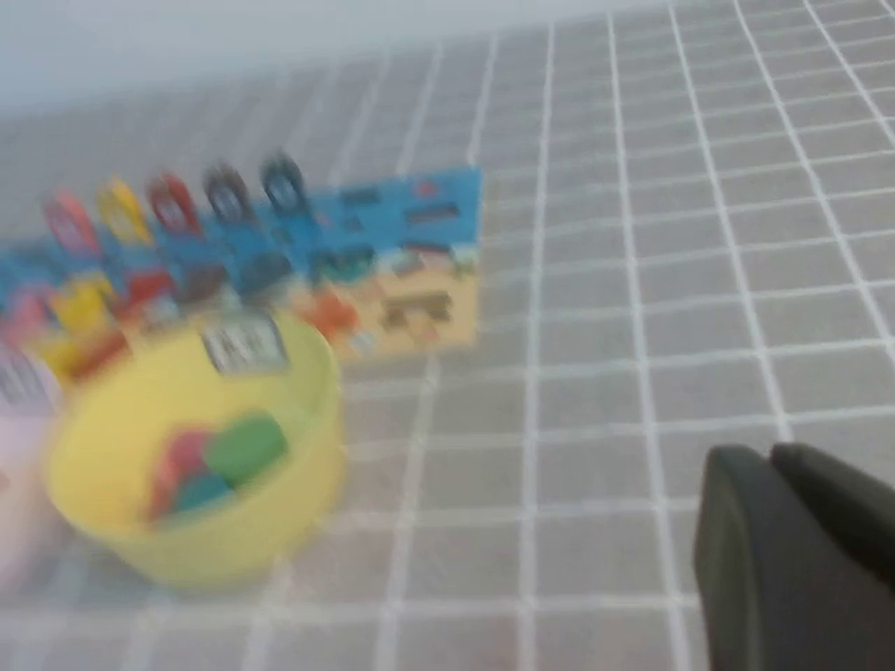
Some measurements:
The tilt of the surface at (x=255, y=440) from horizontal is 2 deg.
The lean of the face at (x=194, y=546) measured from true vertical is 11 deg.
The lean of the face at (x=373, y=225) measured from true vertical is 89 deg.
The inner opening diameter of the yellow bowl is 11.6 centimetres.
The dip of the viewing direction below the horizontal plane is 37 deg.
